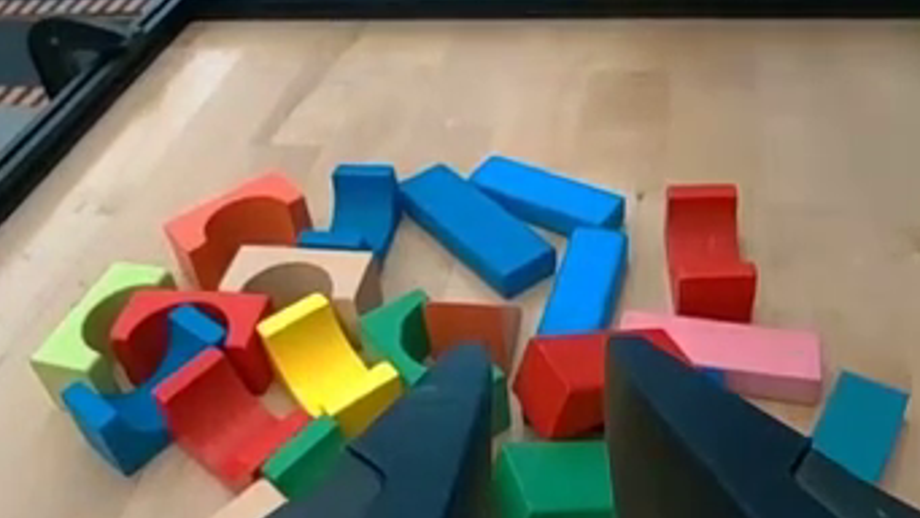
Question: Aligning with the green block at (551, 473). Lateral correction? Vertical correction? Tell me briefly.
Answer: 1.8 cm right and 11.7 cm down, roughly.

